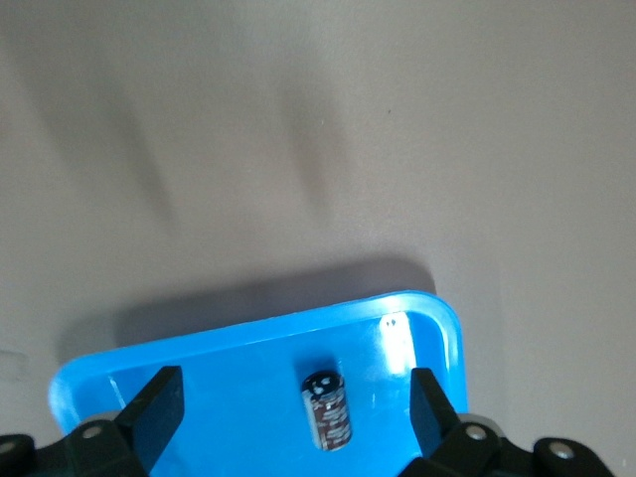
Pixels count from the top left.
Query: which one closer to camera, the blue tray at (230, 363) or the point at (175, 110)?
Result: the point at (175, 110)
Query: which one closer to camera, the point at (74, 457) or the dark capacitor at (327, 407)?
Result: the point at (74, 457)
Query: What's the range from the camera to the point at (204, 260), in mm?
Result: 249 mm
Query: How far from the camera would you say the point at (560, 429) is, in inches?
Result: 12.4 in
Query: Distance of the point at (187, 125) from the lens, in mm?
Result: 222 mm
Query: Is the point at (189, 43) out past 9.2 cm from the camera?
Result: yes
